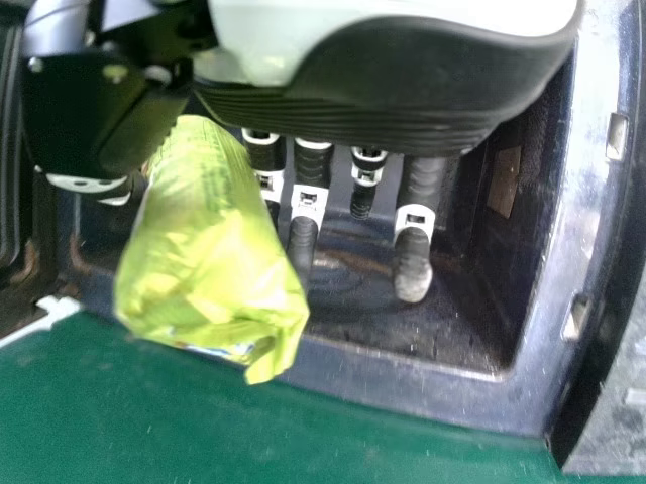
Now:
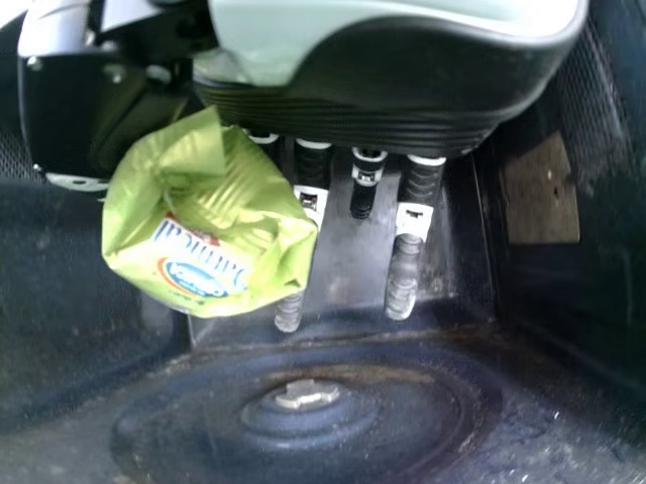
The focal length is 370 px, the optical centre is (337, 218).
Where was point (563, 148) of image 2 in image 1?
[519, 159]
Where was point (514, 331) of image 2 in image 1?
[471, 267]
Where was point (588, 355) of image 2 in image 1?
[493, 290]
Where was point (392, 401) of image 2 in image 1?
[370, 281]
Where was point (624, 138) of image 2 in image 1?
[537, 169]
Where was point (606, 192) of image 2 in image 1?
[524, 195]
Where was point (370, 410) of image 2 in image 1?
[355, 281]
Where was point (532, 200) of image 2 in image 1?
[502, 181]
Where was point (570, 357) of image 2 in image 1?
[487, 290]
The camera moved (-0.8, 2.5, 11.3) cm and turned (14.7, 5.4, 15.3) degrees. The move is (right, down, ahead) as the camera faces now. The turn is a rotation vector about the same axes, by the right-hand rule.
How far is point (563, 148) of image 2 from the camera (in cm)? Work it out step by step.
Same point in image 1: (519, 159)
Lens distortion: too large to triangulate
Depth: about 15.9 cm
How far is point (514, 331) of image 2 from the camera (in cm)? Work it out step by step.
Same point in image 1: (471, 267)
Lens distortion: too large to triangulate
Depth: about 26.8 cm
